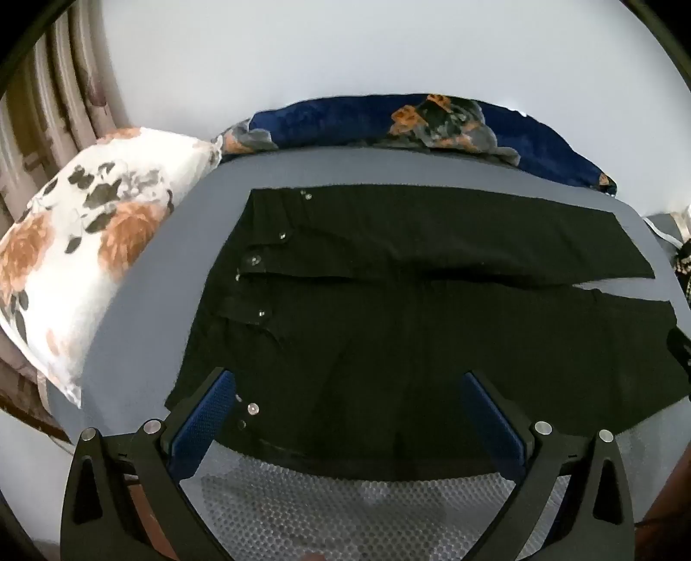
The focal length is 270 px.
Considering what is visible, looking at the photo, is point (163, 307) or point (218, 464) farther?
point (163, 307)

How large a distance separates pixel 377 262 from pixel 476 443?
0.207 meters

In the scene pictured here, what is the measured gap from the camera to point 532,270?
0.274 m

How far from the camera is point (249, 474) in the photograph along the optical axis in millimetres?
173

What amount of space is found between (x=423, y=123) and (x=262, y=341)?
491 millimetres

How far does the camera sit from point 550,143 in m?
0.401

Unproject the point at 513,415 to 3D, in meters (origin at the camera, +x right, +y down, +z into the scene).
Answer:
(0.056, 0.042, 0.070)

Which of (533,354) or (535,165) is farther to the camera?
(535,165)

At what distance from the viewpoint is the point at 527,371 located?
0.688ft

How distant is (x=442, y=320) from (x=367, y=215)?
181 mm

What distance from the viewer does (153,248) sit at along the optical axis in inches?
14.46

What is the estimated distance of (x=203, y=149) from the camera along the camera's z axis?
0.491m

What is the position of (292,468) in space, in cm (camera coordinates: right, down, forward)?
(-4.4, 14.3, 17.7)

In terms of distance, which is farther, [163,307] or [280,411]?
[163,307]

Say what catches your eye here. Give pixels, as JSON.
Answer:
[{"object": "white floral pillow", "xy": [87, 241]}, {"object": "grey mesh-covered bed", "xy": [143, 302]}]

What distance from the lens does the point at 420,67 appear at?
0.409 m

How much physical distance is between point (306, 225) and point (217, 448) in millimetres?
282

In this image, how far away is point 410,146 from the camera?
48.9cm
